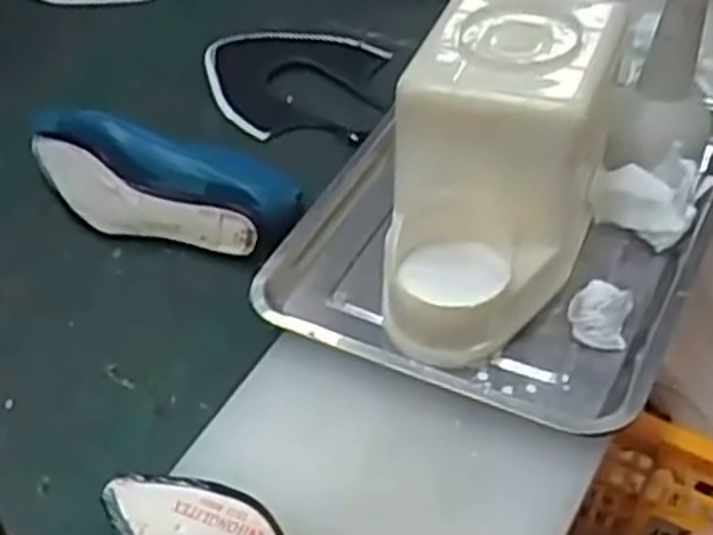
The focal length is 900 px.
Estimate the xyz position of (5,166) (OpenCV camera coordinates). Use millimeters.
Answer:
(-369, -107, 924)

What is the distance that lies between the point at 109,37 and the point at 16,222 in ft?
1.358

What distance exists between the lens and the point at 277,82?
102.0 cm

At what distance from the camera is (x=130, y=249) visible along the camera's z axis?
2.748 feet

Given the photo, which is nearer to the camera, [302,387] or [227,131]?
[302,387]

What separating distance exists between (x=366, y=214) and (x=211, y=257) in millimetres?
152

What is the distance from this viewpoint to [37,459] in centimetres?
66.4

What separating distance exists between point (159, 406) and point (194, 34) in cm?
65.4

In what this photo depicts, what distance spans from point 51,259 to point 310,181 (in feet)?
0.927

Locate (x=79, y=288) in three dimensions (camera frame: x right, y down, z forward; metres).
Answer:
(-0.257, 0.019, 0.813)

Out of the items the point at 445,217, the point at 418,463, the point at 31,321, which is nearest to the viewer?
the point at 418,463

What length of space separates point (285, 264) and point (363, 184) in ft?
0.404

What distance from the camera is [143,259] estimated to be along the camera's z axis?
83.1 cm

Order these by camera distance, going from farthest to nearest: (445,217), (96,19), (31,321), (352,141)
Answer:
(96,19) → (352,141) → (31,321) → (445,217)

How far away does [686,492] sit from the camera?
81.7cm

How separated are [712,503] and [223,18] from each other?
82.7 centimetres

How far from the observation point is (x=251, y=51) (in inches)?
41.34

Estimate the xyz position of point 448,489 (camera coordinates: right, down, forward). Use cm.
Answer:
(6.1, 14.8, 59.9)

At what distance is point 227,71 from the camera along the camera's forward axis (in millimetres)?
1020

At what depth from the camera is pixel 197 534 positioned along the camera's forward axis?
544mm

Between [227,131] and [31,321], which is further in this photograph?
[227,131]

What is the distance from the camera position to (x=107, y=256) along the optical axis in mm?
838
